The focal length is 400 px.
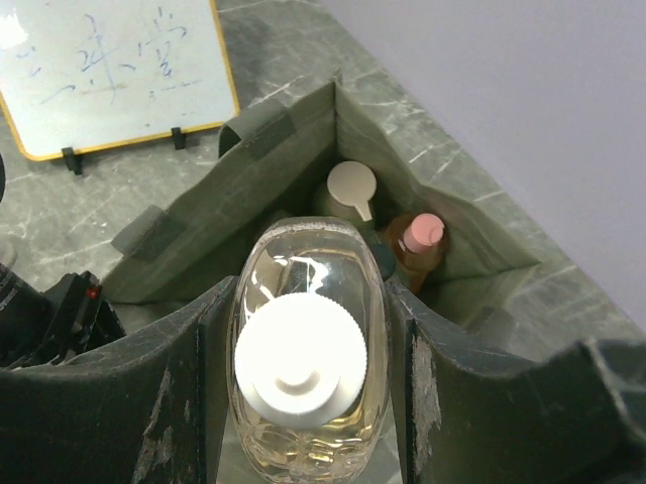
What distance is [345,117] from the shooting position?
0.321m

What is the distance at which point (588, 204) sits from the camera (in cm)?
49.5

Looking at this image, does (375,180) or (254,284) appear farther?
(375,180)

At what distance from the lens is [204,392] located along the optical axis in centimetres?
10.0

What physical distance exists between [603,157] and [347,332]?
46.5cm

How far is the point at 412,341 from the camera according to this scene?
0.333 ft

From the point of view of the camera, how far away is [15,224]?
54.0 cm

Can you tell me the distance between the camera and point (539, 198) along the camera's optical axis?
0.557m

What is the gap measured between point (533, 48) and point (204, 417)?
0.483m

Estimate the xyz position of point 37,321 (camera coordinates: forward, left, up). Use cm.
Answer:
(21.1, 15.7, -4.4)

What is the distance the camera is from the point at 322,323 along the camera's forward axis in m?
0.103

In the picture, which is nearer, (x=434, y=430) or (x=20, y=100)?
(x=434, y=430)

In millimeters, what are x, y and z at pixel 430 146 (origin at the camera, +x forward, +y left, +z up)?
(616, -155, 144)

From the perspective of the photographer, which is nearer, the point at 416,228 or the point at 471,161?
the point at 416,228

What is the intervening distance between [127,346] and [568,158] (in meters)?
0.530

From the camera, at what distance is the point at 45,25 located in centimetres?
50.2

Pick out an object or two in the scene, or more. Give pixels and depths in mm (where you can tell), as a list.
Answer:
- clear bottle [308,333]
- slim orange bottle [417,242]: 362 mm
- beige-capped container [351,187]: 390 mm

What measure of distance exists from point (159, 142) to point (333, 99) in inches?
14.83
